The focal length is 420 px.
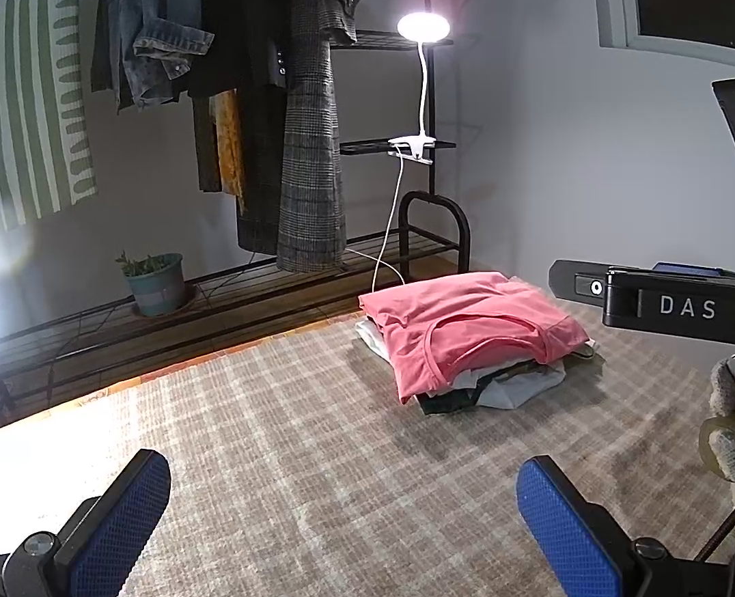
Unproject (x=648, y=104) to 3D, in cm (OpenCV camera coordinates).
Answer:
(82.8, -58.9, 94.3)

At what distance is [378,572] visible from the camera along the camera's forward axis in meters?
0.325

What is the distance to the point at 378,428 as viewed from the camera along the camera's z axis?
0.487 meters

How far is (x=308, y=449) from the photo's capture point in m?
0.462

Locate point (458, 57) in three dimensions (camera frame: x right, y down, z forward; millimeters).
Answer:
(391, -1019, 1540)

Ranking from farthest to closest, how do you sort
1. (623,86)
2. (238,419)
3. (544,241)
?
(544,241)
(623,86)
(238,419)

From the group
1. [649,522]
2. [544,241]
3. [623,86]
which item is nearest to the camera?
[649,522]

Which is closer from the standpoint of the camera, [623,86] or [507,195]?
[623,86]

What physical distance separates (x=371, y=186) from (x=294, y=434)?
1.459 meters

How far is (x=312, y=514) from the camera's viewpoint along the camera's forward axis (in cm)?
38.2

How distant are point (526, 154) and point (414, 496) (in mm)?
1372

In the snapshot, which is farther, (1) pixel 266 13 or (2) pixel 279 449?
(1) pixel 266 13

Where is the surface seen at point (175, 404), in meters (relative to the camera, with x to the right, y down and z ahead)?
(-0.264, 0.143, 0.525)

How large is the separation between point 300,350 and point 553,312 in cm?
37.4

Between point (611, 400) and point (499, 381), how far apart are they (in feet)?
0.637

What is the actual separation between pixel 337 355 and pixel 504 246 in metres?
1.211

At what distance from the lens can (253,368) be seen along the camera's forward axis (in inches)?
23.40

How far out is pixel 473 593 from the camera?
0.981 feet

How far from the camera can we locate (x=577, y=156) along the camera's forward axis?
123.3 centimetres

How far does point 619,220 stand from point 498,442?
1.048 meters

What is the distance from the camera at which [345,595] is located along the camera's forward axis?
302mm

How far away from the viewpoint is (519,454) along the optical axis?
43.7 cm
